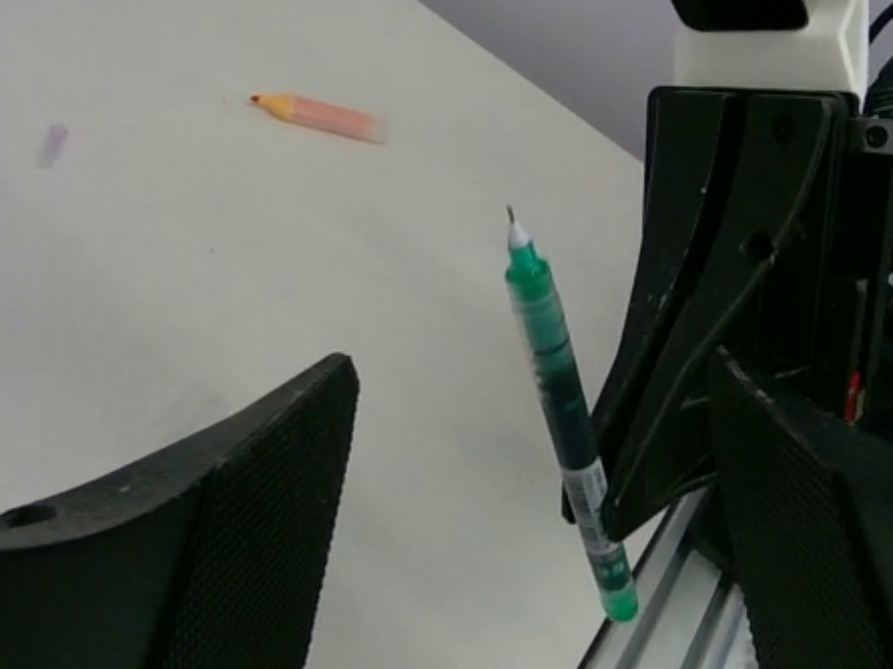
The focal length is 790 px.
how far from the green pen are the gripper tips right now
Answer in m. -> 0.013 m
